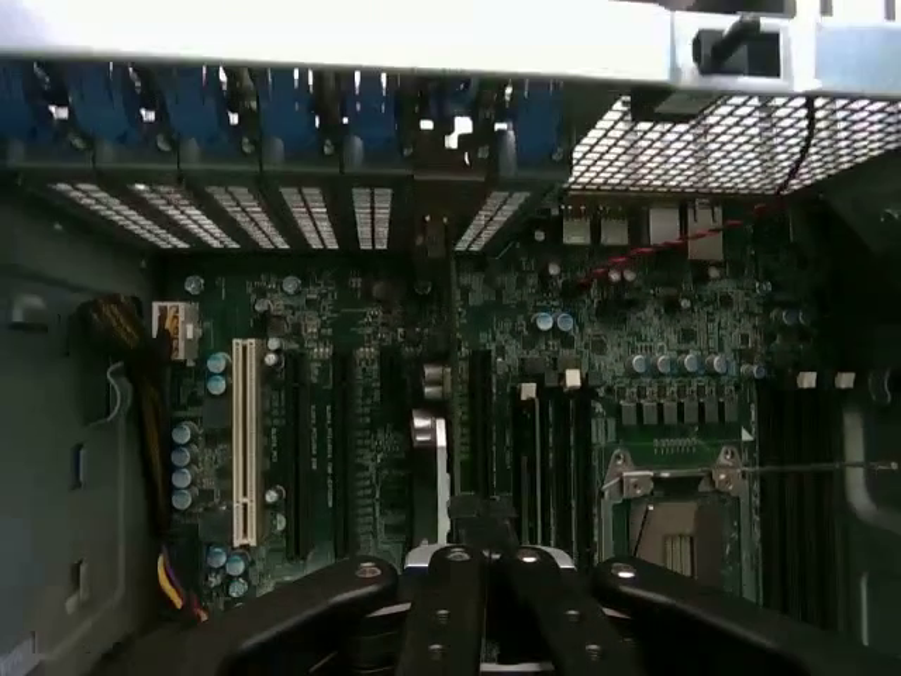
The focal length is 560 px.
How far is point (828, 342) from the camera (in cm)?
27.9
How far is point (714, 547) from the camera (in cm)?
26.5
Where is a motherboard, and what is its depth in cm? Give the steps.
Location: (558, 383)
Edges: (170, 413), (754, 399)
Size in the image = sqrt((754 - 170)^2 + (413 - 399)^2) = 584 px
Real size: about 27.3 cm
Distance from the camera = focal length * real size / size in the image = 560 * 27.3 / 584 = 26.2 cm
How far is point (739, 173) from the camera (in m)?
0.212
